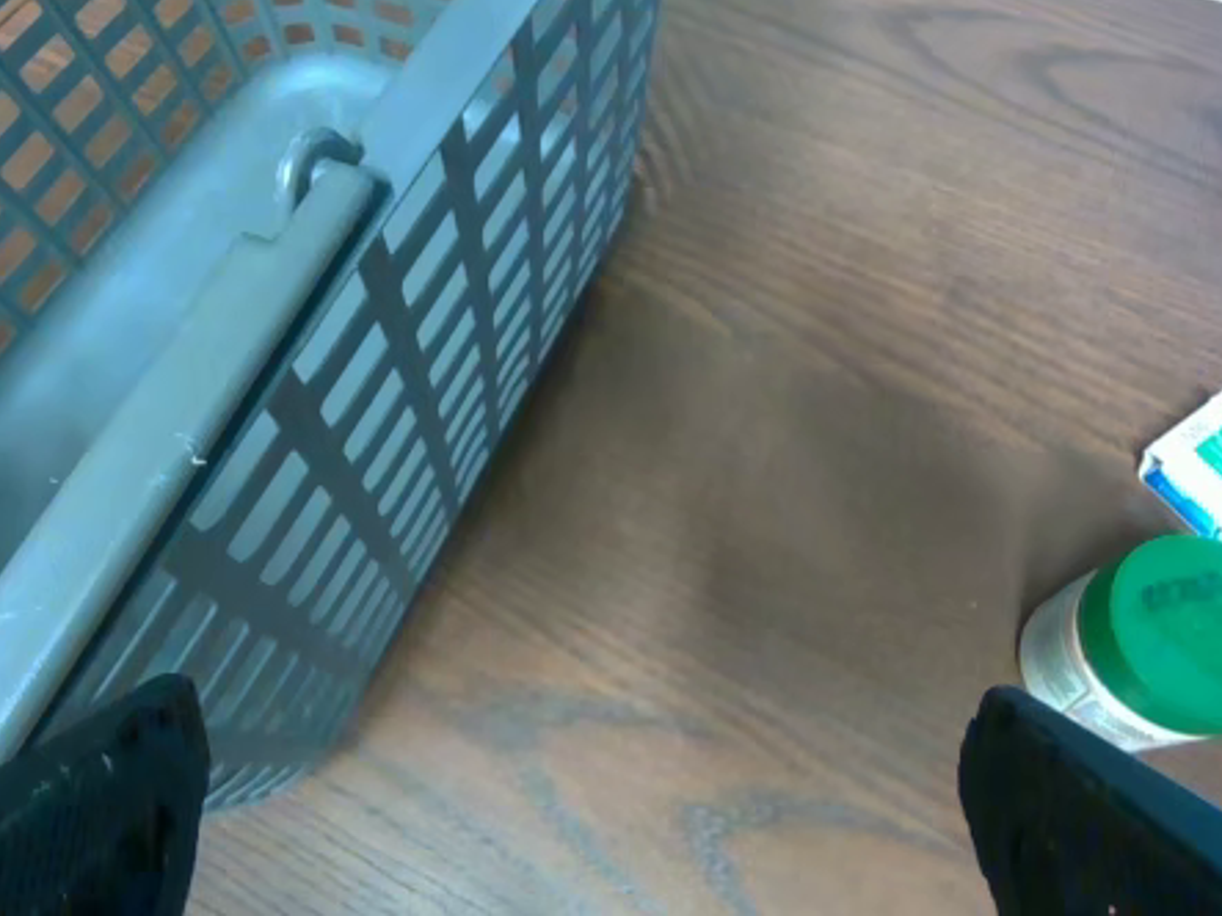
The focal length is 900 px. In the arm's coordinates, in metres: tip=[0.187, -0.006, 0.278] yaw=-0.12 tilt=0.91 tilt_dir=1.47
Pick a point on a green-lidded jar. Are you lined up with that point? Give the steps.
Green-lidded jar: pixel (1165, 649)
Where the gripper would land if it went straight down: (591, 827)
Offset right in the picture ≈ 0.192 m
Offset up in the picture ≈ 0.052 m
Picture right, in the arm's axes = (cos(yaw), sin(yaw)) = (cos(-0.12), sin(-0.12)) = (0.993, -0.120)
Picture up, in the arm's axes = (-sin(yaw), cos(yaw)) = (0.120, 0.993)
Move = offset right * picture right + offset up * picture up = 0.192 * (0.993, -0.120) + 0.052 * (0.120, 0.993) = (0.197, 0.029) m
Goal = tip + move = (0.187, -0.006) + (0.197, 0.029) = (0.384, 0.023) m
Length of the move = sqrt(0.197^2 + 0.029^2) = 0.199 m
Lined up (within 0.02 m)? 0.199 >= 0.02, so no
